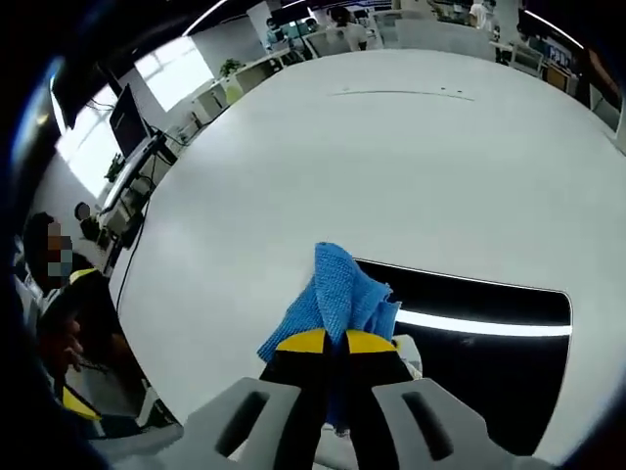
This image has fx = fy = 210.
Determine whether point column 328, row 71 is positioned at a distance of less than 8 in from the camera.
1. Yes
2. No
2. No

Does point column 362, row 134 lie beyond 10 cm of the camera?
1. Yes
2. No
1. Yes

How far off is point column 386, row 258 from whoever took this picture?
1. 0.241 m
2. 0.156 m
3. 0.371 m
2. 0.156 m

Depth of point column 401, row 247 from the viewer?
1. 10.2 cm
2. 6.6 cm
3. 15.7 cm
3. 15.7 cm

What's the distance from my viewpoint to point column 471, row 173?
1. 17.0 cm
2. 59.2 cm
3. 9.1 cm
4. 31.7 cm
1. 17.0 cm

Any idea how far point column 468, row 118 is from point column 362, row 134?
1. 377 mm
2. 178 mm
2. 178 mm

